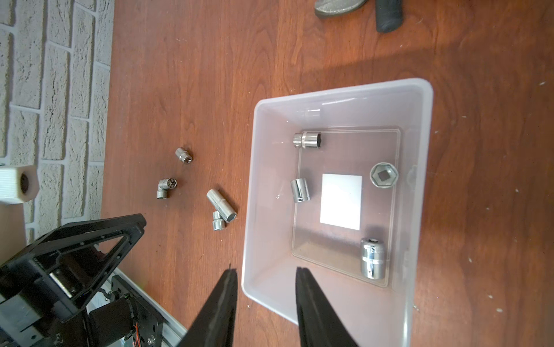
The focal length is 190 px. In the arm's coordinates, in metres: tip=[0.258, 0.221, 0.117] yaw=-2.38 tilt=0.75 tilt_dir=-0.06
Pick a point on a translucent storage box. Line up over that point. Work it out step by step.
Translucent storage box: pixel (372, 121)
Where the gripper would land: (329, 233)
Offset right in the image: about 0.039 m
Offset up in the image: about 0.093 m
Image right, in the arm's axes = (cos(yaw), sin(yaw)) = (cos(-2.38), sin(-2.38)) = (-0.724, -0.690)
Image up, in the arm's axes = (-sin(yaw), cos(yaw)) = (0.690, -0.724)
Move = offset right * image right + offset up * image up = 0.039 * (-0.724, -0.690) + 0.093 * (0.690, -0.724) = (0.036, -0.094) m
New position = tip + move = (0.258, 0.221) + (0.036, -0.094) = (0.294, 0.127) m
Length of the move = sqrt(0.036^2 + (-0.094)^2) = 0.101 m
Lined up before the move (within 0.02 m)? 0.101 >= 0.02, so no
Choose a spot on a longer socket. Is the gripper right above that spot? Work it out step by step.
Longer socket: pixel (228, 213)
Where the gripper would land: (329, 233)
Offset right in the image: about -0.126 m
Offset up in the image: about 0.008 m
Image right, in the arm's axes = (cos(yaw), sin(yaw)) = (cos(-2.38), sin(-2.38)) = (-0.724, -0.690)
Image up, in the arm's axes = (-sin(yaw), cos(yaw)) = (0.690, -0.724)
Move = offset right * image right + offset up * image up = -0.126 * (-0.724, -0.690) + 0.008 * (0.690, -0.724) = (0.097, 0.081) m
New position = tip + move = (0.258, 0.221) + (0.097, 0.081) = (0.355, 0.302) m
Length of the move = sqrt(0.097^2 + 0.081^2) = 0.126 m
Lined up (within 0.02 m)? 0.126 >= 0.02, so no
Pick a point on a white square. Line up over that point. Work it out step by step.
White square: pixel (341, 187)
Where the gripper would land: (329, 233)
Offset right in the image: about 0.011 m
Offset up in the image: about 0.042 m
Image right, in the arm's axes = (cos(yaw), sin(yaw)) = (cos(-2.38), sin(-2.38)) = (-0.724, -0.690)
Image up, in the arm's axes = (-sin(yaw), cos(yaw)) = (0.690, -0.724)
Move = offset right * image right + offset up * image up = 0.011 * (-0.724, -0.690) + 0.042 * (0.690, -0.724) = (0.021, -0.038) m
New position = tip + move = (0.258, 0.221) + (0.021, -0.038) = (0.279, 0.183) m
Length of the move = sqrt(0.021^2 + (-0.038)^2) = 0.043 m
Lined up before the move (within 0.02 m)? 0.043 >= 0.02, so no
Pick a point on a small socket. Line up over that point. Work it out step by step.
Small socket: pixel (181, 153)
Where the gripper would land: (329, 233)
Offset right in the image: about -0.230 m
Offset up in the image: about 0.086 m
Image right, in the arm's axes = (cos(yaw), sin(yaw)) = (cos(-2.38), sin(-2.38)) = (-0.724, -0.690)
Image up, in the arm's axes = (-sin(yaw), cos(yaw)) = (0.690, -0.724)
Move = offset right * image right + offset up * image up = -0.230 * (-0.724, -0.690) + 0.086 * (0.690, -0.724) = (0.226, 0.096) m
New position = tip + move = (0.258, 0.221) + (0.226, 0.096) = (0.484, 0.317) m
Length of the move = sqrt(0.226^2 + 0.096^2) = 0.246 m
Lined up before the move (within 0.02 m)? 0.246 >= 0.02, so no
